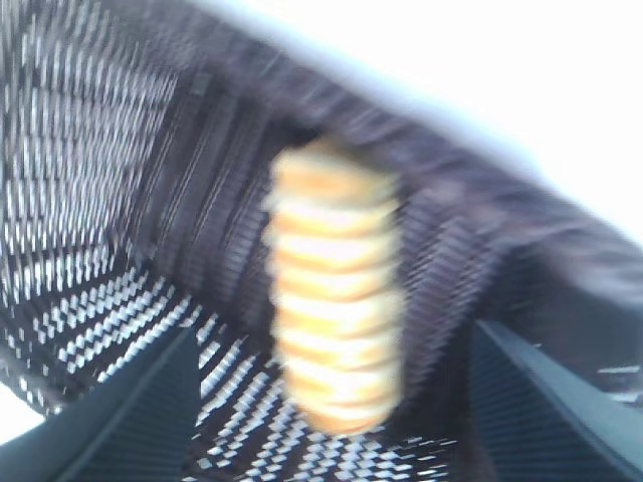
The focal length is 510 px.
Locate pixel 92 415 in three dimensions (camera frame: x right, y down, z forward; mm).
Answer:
(-36, 29, 81)

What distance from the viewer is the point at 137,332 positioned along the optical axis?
28.6cm

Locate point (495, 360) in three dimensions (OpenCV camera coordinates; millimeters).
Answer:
(35, 27, 106)

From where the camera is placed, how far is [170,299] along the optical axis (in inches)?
11.93

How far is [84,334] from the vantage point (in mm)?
271

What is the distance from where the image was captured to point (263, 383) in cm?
28.6

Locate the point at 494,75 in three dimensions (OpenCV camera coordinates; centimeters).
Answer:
(8.4, -7.6, 25.7)

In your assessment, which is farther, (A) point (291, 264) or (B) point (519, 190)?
(A) point (291, 264)

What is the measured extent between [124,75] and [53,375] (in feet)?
0.50

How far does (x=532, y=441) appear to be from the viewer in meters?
0.09

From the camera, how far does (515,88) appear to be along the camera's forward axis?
25.5 cm

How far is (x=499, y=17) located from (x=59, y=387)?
0.28 meters

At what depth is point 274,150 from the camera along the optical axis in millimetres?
281

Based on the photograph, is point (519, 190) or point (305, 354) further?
point (305, 354)

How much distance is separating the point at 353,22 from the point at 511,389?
22.0cm

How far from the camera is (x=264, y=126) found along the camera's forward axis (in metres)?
0.28

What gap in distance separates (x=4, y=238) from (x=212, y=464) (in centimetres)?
15.0

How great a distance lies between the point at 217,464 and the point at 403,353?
10.7 centimetres

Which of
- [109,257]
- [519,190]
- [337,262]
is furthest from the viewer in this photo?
[109,257]

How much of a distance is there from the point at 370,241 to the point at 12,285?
7.21 inches

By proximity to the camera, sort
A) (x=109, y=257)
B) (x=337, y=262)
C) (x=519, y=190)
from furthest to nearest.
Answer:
(x=109, y=257) > (x=337, y=262) > (x=519, y=190)

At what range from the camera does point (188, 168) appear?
0.965 feet

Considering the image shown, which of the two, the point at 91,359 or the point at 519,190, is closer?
the point at 519,190
